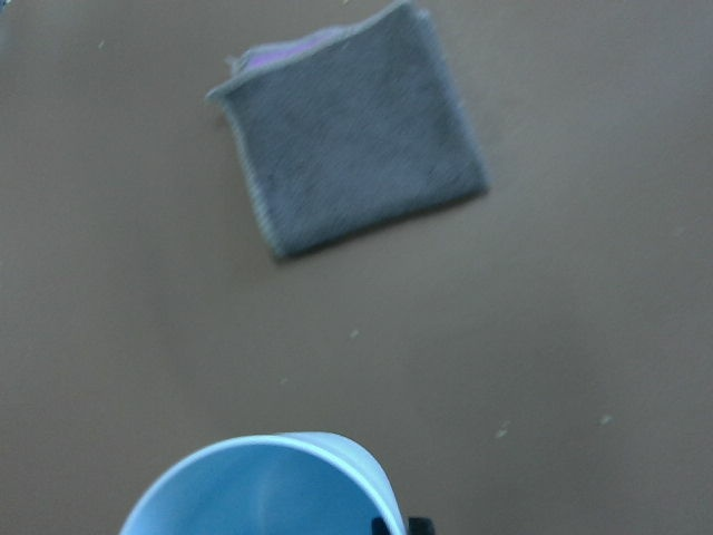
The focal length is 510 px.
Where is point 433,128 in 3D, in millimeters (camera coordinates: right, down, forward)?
(40, -73, 274)

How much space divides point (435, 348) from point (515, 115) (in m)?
0.132

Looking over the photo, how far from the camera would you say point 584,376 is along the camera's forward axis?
23.9 centimetres

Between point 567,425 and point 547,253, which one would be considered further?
point 547,253

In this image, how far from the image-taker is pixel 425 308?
262mm

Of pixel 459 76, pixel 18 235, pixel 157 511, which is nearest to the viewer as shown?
pixel 157 511

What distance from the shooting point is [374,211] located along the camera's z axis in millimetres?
270

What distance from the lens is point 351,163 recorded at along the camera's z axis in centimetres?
28.0

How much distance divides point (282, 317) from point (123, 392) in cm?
9.9

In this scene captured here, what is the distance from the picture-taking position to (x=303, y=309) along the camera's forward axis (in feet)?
0.903

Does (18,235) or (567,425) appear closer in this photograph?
(567,425)

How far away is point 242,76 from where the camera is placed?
0.307 meters

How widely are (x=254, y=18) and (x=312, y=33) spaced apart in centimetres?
4.3

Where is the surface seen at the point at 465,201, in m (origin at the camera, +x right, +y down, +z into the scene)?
(0.056, -0.034, 0.271)

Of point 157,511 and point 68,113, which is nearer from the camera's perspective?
point 157,511

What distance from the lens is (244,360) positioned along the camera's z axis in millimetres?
275

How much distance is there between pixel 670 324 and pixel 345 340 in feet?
0.503

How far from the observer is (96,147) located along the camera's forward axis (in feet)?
1.079

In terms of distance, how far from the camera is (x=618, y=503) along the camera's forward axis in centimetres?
22.5

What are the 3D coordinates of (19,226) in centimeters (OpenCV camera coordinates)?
(-21.5, -2.5, 32.6)

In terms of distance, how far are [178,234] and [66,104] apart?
0.438 ft

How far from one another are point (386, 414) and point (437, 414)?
0.025 m

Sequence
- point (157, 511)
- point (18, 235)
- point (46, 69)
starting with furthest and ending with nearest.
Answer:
1. point (46, 69)
2. point (18, 235)
3. point (157, 511)
